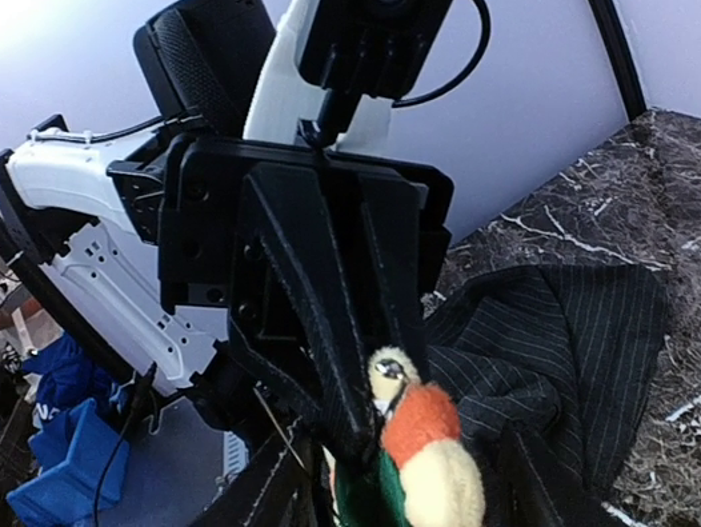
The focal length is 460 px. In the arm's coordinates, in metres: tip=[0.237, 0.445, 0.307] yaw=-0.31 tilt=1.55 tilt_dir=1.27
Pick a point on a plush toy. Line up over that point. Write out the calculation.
Plush toy: at (427, 480)
Where the gripper would land: (406, 439)
Offset right in the image ≈ 0.012 m
Offset up in the image ≈ -0.024 m
Image right, in the arm's axes = (cos(yaw), sin(yaw)) = (cos(-0.31), sin(-0.31)) = (0.952, -0.305)
Image up, in the arm's axes = (-sin(yaw), cos(yaw)) = (0.305, 0.952)
Move = offset right × image right + offset up × image up = 0.012 × (0.952, -0.305) + (-0.024) × (0.305, 0.952) = (0.004, -0.027) m
Target = tip + move = (0.237, 0.445) + (0.004, -0.027) = (0.241, 0.418) m
Length of the move = √(0.004² + (-0.027)²) = 0.027 m
Lined up before moving (within 0.02 m)? 0.027 ≥ 0.02, so no
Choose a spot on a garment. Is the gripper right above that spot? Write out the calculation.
Garment: at (545, 347)
Where the gripper would land: (406, 439)
Offset right in the image ≈ 0.027 m
Offset up in the image ≈ 0.236 m
Image right, in the arm's axes = (cos(yaw), sin(yaw)) = (cos(-0.31), sin(-0.31)) = (0.952, -0.305)
Image up, in the arm's axes = (-sin(yaw), cos(yaw)) = (0.305, 0.952)
Move = offset right × image right + offset up × image up = 0.027 × (0.952, -0.305) + 0.236 × (0.305, 0.952) = (0.098, 0.216) m
Target = tip + move = (0.237, 0.445) + (0.098, 0.216) = (0.335, 0.661) m
Length of the move = √(0.098² + 0.216²) = 0.237 m
Lined up (within 0.02 m)? 0.237 ≥ 0.02, so no
